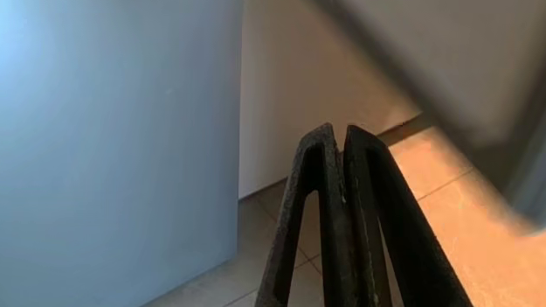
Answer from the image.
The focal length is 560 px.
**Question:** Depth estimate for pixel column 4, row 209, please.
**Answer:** 76.0 centimeters

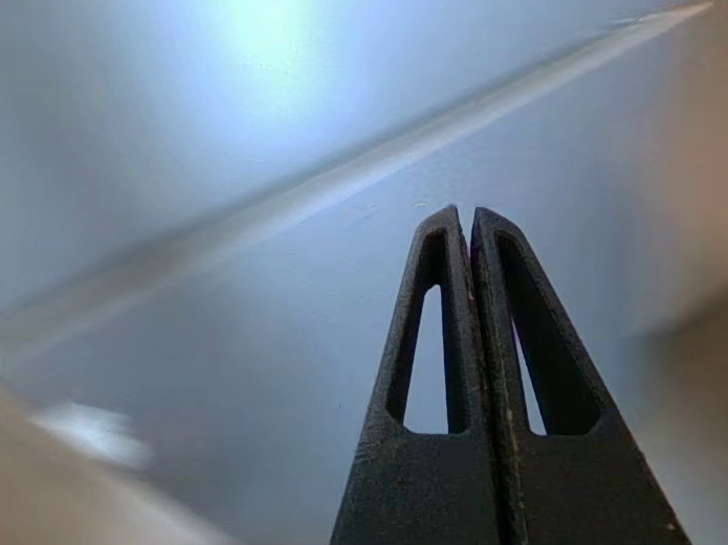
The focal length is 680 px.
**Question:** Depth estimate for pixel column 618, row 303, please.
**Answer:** 79.8 centimeters

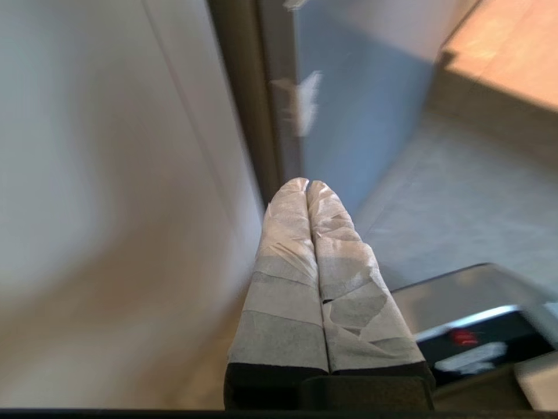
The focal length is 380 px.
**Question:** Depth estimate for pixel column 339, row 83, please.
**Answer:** 54.2 centimeters

